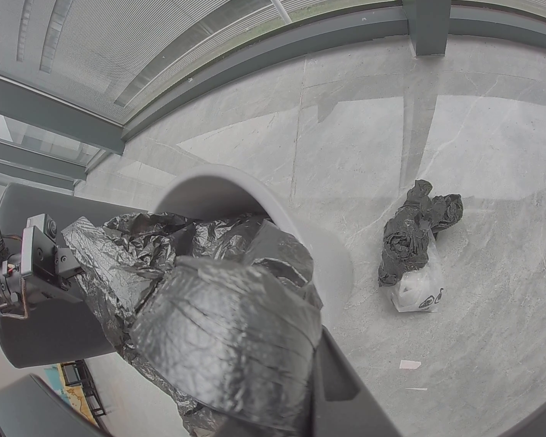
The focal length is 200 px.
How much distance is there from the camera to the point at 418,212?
0.215m

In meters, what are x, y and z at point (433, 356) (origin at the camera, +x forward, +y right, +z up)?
(0.214, 0.251, -0.228)

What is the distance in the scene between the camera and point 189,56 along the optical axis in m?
0.534

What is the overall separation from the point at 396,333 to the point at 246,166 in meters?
0.463

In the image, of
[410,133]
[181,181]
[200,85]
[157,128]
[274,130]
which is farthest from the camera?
[157,128]

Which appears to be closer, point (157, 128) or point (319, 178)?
point (319, 178)

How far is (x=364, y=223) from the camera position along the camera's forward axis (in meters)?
0.315

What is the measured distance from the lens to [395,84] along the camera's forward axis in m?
0.307

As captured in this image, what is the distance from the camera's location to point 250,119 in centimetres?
49.4

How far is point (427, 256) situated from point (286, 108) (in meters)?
0.427

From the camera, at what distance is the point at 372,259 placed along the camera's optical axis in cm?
29.9

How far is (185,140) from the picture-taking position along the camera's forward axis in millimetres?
646

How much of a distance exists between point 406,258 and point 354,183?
0.568ft

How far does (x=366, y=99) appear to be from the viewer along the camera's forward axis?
338 mm

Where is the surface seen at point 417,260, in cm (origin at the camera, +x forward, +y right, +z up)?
(20.1, 17.5, -5.3)

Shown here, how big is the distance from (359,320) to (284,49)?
2.146 feet

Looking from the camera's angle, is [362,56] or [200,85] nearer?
[362,56]

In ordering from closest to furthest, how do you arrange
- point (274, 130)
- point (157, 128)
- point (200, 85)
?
point (274, 130) < point (200, 85) < point (157, 128)

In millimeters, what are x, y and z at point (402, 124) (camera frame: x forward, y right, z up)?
(296, 233, 175)

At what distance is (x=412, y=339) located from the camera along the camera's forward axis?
0.240 m

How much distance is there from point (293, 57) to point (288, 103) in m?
0.168

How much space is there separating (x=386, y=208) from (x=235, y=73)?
1.934 ft
